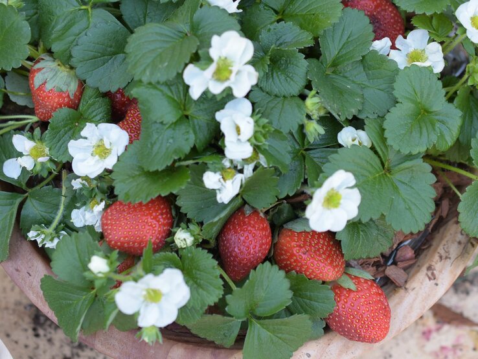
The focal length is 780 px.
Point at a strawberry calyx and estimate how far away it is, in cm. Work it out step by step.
Location: (55, 75)
Edges: (35, 63), (76, 88)
Span in the image = √((76 - 35)² + (88 - 63)²) = 48 px
Actual span ≈ 2.5 cm
Depth = focal length · actual span / span in the image = 780 · 2.5 / 48 = 40.6 cm
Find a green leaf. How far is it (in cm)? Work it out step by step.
Location: (390, 186)
Edges: (336, 153), (431, 212)
Span in the image = √((431 - 336)² + (212 - 153)²) = 112 px
Actual span ≈ 5.5 cm
Depth = focal length · actual span / span in the image = 780 · 5.5 / 112 = 38.3 cm
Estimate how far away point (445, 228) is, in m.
0.44
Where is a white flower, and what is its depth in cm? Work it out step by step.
Location: (154, 297)
Edges: (118, 306), (188, 289)
Span in the image = √((188 - 118)² + (306 - 289)²) = 72 px
Actual span ≈ 3.0 cm
Depth = focal length · actual span / span in the image = 780 · 3.0 / 72 = 32.5 cm
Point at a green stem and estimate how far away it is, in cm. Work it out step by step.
Location: (61, 203)
Edges: (52, 231), (65, 170)
Span in the image = √((65 - 52)² + (231 - 170)²) = 62 px
Actual span ≈ 3.2 cm
Depth = focal length · actual span / span in the image = 780 · 3.2 / 62 = 40.3 cm
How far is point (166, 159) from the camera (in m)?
0.36
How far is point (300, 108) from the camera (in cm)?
37.5
